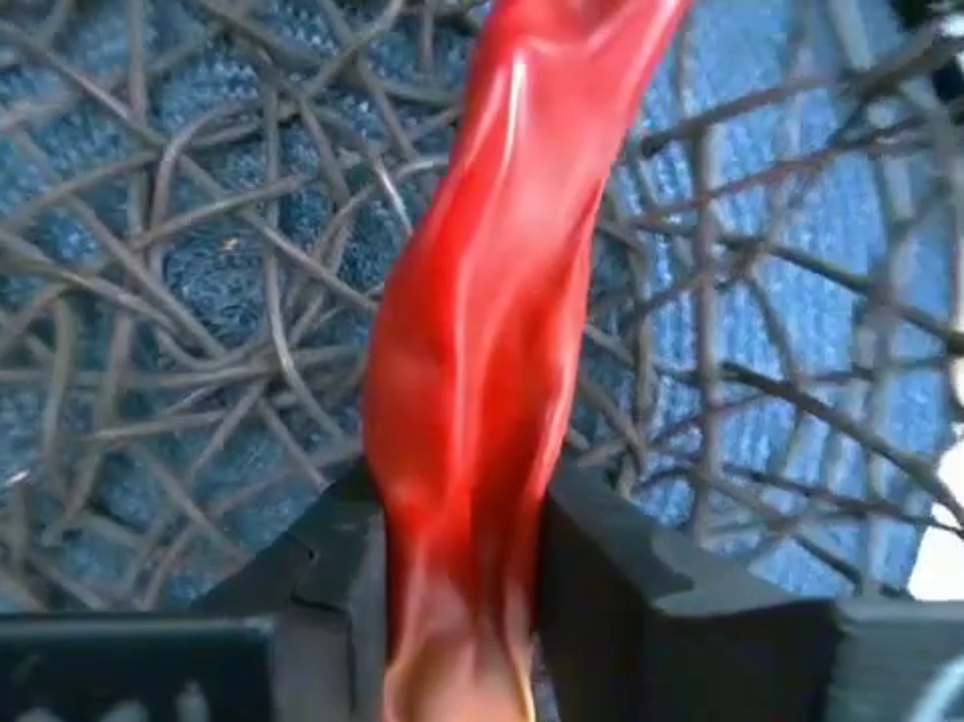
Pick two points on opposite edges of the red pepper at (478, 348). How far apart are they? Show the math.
True size ≈ 2.6 cm
Opposite edges: (376, 326), (577, 370)
Size in pixels = sqrt((577 - 376)^2 + (370 - 326)^2) = 206 px
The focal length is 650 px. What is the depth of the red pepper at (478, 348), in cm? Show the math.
Depth = focal length * true size / size in pixels = 650 * 2.6 / 206 = 8.2 cm
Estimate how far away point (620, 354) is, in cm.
16.3
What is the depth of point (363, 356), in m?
0.151
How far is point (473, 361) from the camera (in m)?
0.081
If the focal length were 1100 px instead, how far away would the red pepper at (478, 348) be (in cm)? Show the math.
Depth = focal length * true size / size in pixels = 1100 * 2.6 / 206 = 13.9 cm
